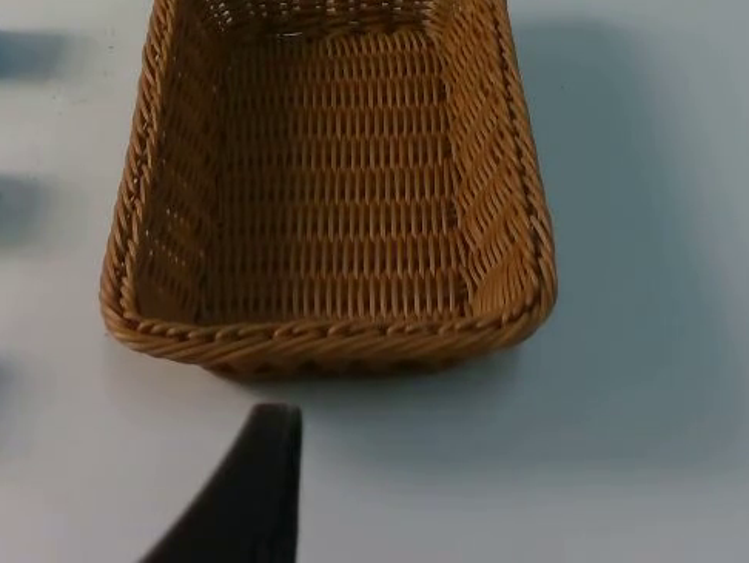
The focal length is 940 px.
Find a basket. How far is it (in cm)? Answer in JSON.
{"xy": [330, 207], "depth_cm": 51.1}
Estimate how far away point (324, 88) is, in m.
0.57
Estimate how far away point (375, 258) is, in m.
0.49
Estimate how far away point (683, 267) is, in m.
0.48
